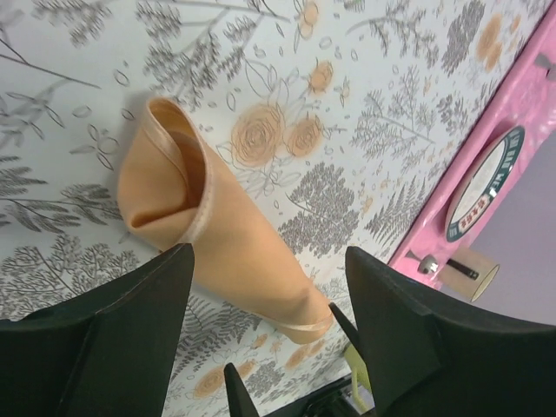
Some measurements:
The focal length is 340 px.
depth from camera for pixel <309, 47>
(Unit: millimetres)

193

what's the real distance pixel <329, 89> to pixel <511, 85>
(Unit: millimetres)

327

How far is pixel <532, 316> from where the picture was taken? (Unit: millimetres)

697

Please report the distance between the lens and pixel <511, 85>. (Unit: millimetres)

411

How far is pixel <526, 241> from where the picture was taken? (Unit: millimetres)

720

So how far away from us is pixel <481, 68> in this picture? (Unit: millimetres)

359

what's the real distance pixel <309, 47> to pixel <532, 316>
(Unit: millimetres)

787

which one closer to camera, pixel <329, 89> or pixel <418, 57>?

pixel <329, 89>

